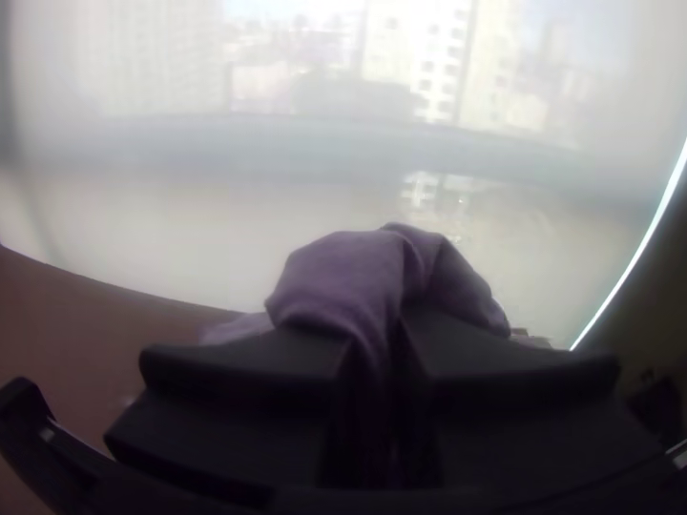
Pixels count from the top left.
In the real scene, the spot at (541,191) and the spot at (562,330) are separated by 406 mm, point to point.
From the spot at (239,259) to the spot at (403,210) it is 292 mm.
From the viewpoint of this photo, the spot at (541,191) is 434 mm away.
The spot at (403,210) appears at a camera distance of 482 mm.
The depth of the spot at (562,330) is 638 mm.
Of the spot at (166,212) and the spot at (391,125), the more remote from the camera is the spot at (166,212).
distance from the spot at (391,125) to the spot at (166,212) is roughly 422 mm
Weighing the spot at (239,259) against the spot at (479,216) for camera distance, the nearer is the spot at (479,216).
